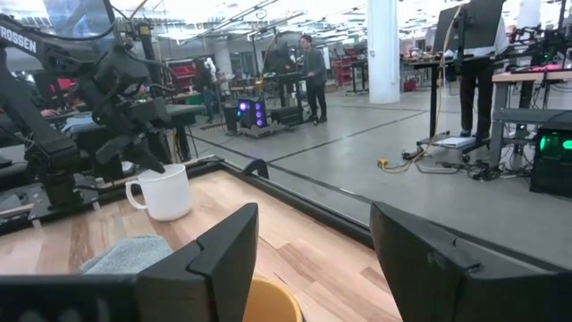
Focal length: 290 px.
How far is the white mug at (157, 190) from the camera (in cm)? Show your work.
Physical size ≈ 9.6 cm
Opposite edges: (153, 172), (164, 220)
Size in the image = √((164 - 153)² + (220 - 172)²) = 49 px
Depth = focal length · physical size / size in the image = 290 · 9.6 / 49 = 56.8 cm
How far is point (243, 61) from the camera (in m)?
5.559
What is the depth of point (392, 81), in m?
5.649
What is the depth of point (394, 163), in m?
3.212
